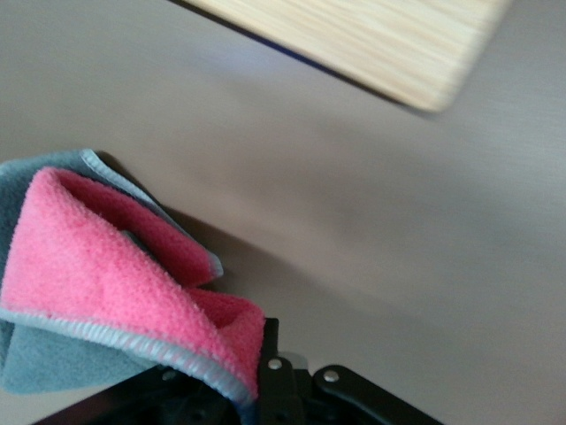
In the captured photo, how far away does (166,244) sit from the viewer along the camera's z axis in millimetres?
167

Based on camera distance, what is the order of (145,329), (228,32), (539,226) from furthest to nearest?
(539,226), (228,32), (145,329)

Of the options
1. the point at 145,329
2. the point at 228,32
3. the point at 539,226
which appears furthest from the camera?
the point at 539,226

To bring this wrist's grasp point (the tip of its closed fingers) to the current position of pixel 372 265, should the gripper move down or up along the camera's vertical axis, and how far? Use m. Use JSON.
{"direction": "up", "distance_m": 0.033}

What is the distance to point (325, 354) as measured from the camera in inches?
7.91

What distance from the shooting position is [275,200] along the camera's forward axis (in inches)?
6.58

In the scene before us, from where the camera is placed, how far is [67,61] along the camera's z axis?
0.492ft

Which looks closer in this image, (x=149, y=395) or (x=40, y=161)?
(x=149, y=395)

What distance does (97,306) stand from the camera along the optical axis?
3.98 inches

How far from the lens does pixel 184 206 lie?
17.2cm

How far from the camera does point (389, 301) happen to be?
18.4 centimetres

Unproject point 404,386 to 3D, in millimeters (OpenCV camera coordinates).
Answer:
(72, 104, 205)

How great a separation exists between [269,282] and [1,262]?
13.4 centimetres

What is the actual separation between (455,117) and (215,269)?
5.26 inches

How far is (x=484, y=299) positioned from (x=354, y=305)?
0.068 m

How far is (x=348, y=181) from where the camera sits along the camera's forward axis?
0.160 m

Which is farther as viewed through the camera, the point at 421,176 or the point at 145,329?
the point at 421,176

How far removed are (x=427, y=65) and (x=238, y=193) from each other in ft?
0.321

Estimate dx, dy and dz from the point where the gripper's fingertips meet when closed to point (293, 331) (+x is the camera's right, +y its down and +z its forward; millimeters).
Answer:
(15, 8, 32)

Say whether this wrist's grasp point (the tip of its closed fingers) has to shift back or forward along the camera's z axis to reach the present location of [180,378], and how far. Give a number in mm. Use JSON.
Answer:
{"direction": "back", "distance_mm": 58}

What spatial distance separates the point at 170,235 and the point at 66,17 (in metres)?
0.103

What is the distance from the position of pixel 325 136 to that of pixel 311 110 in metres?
0.013

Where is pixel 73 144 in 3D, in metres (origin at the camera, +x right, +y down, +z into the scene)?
(-0.102, -0.033, 0.164)

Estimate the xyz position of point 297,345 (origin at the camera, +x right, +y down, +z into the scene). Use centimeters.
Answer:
(0.7, 7.7, 20.0)

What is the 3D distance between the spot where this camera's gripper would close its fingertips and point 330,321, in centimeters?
4.6

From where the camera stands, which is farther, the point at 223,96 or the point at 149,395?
the point at 223,96

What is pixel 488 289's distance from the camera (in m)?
0.176
